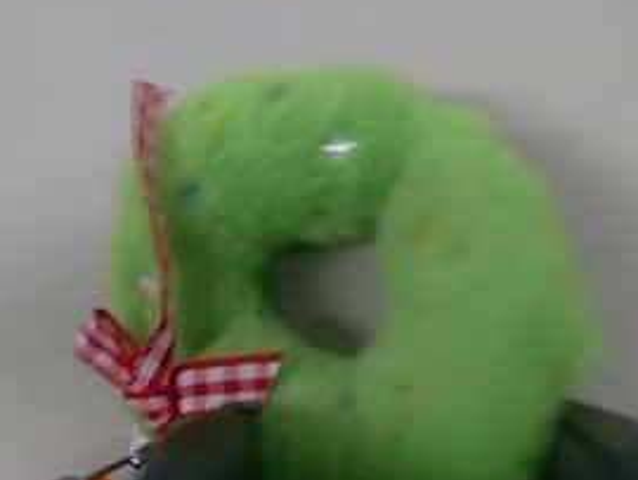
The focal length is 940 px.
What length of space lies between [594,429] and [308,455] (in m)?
0.027

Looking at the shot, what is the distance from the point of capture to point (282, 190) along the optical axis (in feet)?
0.365

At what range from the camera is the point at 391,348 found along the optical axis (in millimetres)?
92

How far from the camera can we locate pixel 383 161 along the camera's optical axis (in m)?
0.110

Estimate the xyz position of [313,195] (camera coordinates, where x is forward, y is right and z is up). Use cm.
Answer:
(11.2, -0.1, 0.5)

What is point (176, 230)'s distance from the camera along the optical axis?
0.109m

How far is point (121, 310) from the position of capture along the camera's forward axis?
109 mm

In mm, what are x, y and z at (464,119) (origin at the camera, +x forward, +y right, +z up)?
(111, 17, 14)

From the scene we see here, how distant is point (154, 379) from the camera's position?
10.1cm

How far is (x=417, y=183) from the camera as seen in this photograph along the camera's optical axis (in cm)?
10.6

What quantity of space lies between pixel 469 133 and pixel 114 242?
44 mm

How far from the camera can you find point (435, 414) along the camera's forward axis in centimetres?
8.5

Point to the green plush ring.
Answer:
[454, 254]

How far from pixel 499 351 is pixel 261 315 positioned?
32 mm
